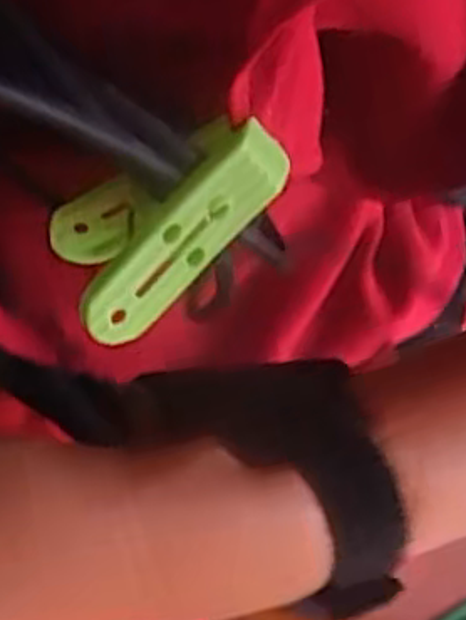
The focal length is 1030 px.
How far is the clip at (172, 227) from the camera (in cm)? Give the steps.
Edge pixels: (63, 261), (279, 142)
Physical size: about 5.5 cm
Size in pixels = sqrt((279 - 63)^2 + (261 - 142)^2) = 247 px
Depth = focal length * physical size / size in pixels = 1030 * 5.5 / 247 = 22.9 cm
